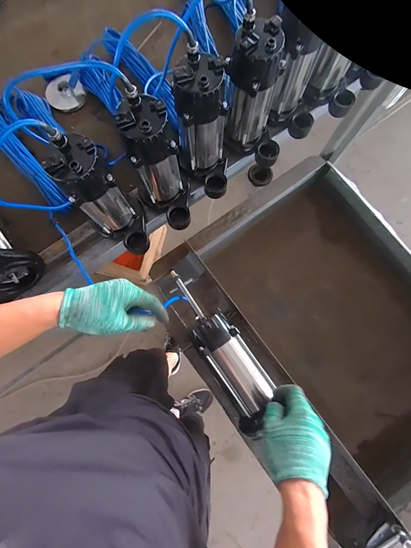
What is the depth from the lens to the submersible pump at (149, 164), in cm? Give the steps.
Opposite edges: (128, 81), (181, 230)
True size parallel to the image plane ~ 32.4 cm
Size in the image = sqrt((181 - 128)**2 + (230 - 81)**2) = 158 px
Focal length ~ 250 px
Depth = focal length * true size / size in the image = 250 * 32.4 / 158 = 51.3 cm
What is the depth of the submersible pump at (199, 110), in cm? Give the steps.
Opposite edges: (196, 41), (205, 194)
True size parallel to the image plane ~ 32.3 cm
Size in the image = sqrt((205 - 196)**2 + (194 - 41)**2) = 153 px
Depth = focal length * true size / size in the image = 250 * 32.3 / 153 = 52.8 cm
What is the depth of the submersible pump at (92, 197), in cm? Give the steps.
Opposite edges: (45, 129), (148, 246)
True size parallel to the image plane ~ 31.3 cm
Size in the image = sqrt((148 - 45)**2 + (246 - 129)**2) = 156 px
Depth = focal length * true size / size in the image = 250 * 31.3 / 156 = 50.2 cm
